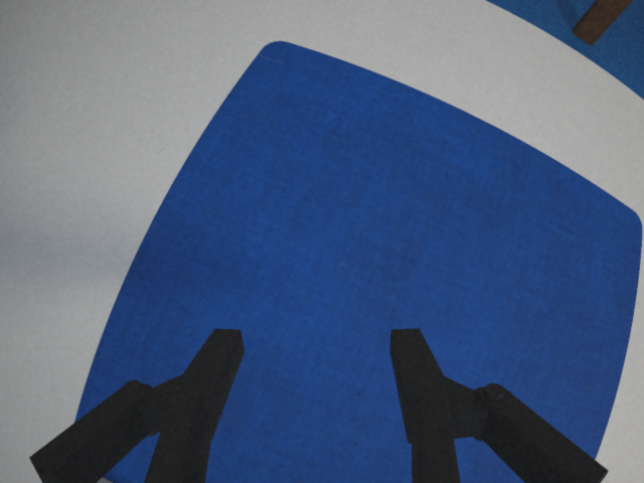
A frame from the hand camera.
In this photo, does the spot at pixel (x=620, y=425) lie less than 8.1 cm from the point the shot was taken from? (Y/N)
N.
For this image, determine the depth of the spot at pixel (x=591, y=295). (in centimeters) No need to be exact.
The distance from the camera to the spot at pixel (x=591, y=295) is 15 cm.
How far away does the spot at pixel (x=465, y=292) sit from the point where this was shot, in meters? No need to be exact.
From where the picture was taken, the spot at pixel (x=465, y=292) is about 0.15 m away.
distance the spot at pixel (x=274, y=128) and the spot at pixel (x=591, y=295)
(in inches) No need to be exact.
The vector from the spot at pixel (x=274, y=128) to the spot at pixel (x=591, y=295) has a length of 7 in.
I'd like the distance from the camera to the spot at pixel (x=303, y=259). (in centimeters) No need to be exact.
The z-distance from the camera to the spot at pixel (x=303, y=259) is 15 cm.
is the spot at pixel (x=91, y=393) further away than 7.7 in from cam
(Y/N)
N.
